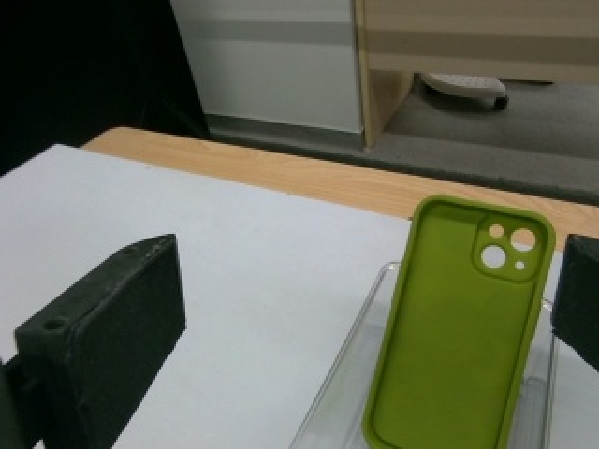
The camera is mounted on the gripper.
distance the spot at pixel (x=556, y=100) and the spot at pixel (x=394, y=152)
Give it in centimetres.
79.8 cm
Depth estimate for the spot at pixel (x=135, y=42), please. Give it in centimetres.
145.9 cm
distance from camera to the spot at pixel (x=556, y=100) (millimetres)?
1691 mm
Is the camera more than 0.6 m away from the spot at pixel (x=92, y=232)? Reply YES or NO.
NO
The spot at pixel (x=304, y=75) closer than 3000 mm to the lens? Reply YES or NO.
YES
